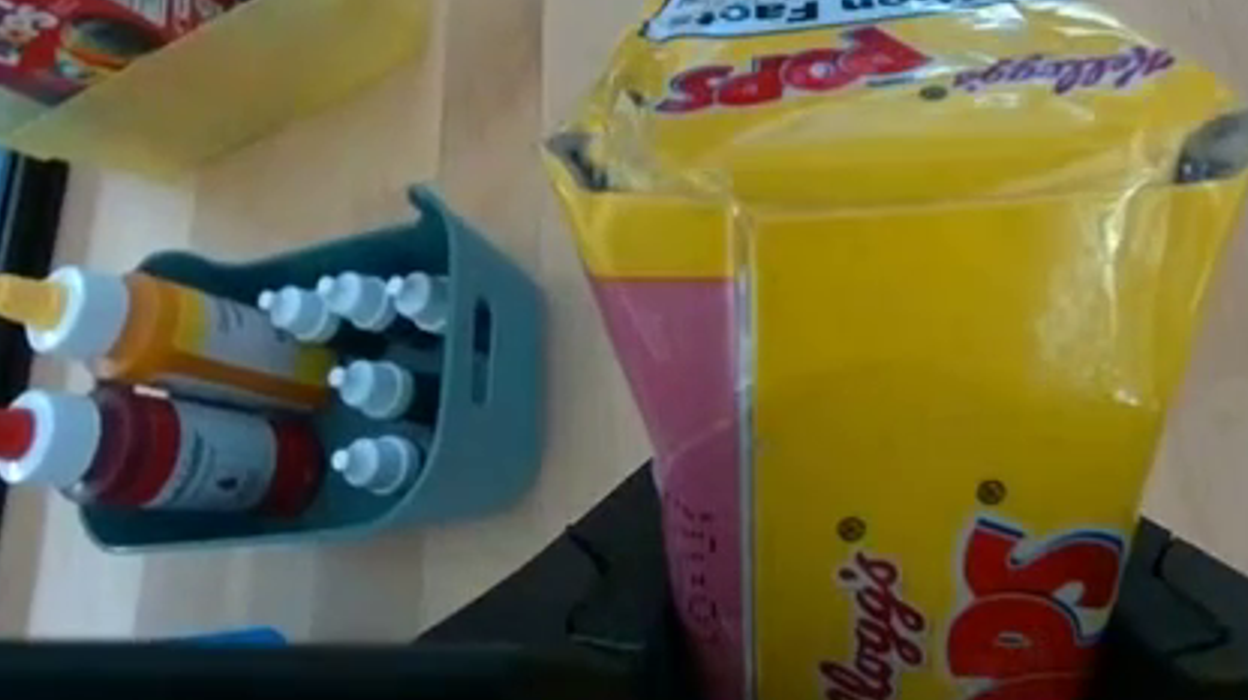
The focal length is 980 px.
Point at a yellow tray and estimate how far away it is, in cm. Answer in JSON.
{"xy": [329, 31], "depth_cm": 37.5}
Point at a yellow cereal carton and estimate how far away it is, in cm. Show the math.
Location: (903, 175)
Edge pixels: (597, 294), (1150, 461)
Apparent size = √((1150 − 597)² + (461 − 294)²) = 578 px
True size ≈ 3.4 cm
Distance from the camera = focal length × true size / apparent size = 980 × 3.4 / 578 = 5.8 cm
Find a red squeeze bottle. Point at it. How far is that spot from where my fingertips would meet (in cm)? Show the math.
Where the fingertips would meet: pixel (832, 456), depth ≈ 11.0 cm
Red squeeze bottle: pixel (136, 452), depth ≈ 29.3 cm
Forward = object depth − fingertip depth = 29.3 − 11.0 = 18.3 cm
Right of the fingertips ≈ -19.4 cm
Down from the fingertips ≈ 3.1 cm
Total distance = √(forward² + right² + down²) = √(18.3² + (-19.4)² + 3.1²) = 26.8 cm
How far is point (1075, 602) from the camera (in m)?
0.06
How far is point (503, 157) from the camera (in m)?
0.36
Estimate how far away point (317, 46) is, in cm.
37.9
